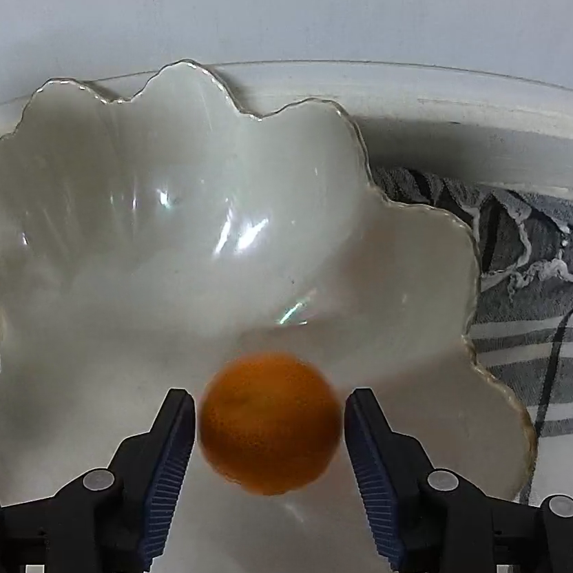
* **sensor-to-orange fruit at (268, 419) distance (millimeters):** 102
* **gripper opening for the orange fruit at (268, 419) (millimeters):** 38
